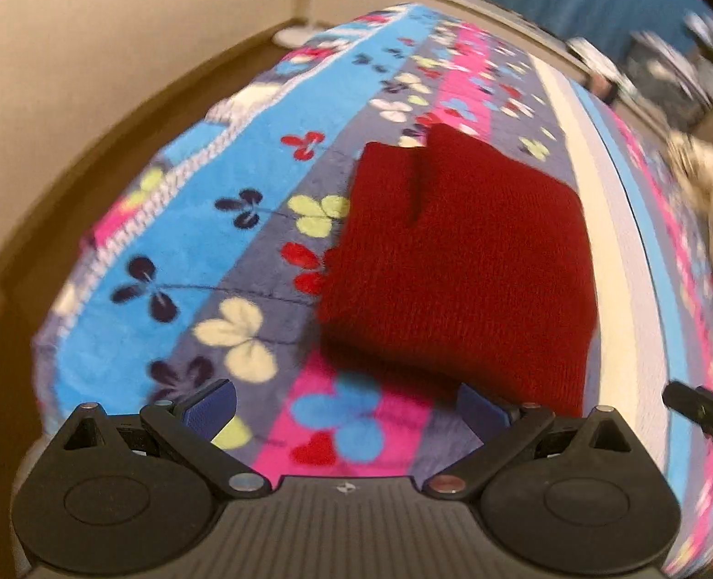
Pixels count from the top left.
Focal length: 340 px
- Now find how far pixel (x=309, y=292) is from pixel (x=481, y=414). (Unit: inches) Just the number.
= 8.2
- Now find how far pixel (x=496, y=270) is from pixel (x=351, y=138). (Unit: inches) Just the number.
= 10.8
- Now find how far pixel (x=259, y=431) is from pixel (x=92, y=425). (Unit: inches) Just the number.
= 7.1
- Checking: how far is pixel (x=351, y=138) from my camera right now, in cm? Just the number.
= 42.5
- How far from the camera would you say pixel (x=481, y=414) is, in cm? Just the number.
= 11.3
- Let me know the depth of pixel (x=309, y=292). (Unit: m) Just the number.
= 0.297
